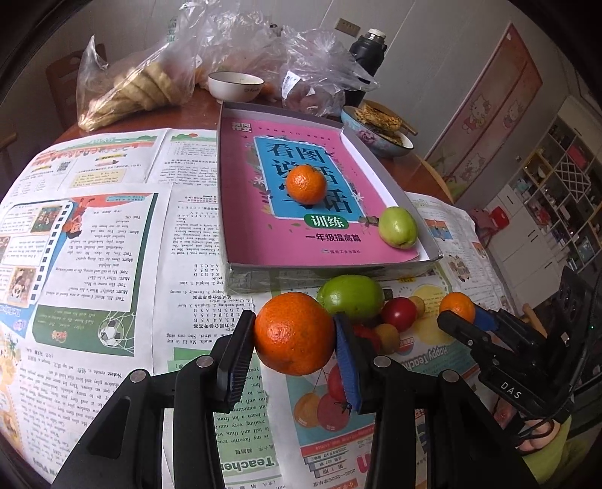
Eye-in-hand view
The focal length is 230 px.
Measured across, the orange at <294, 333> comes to 0.04 m.
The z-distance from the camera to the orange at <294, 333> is 0.10 m.
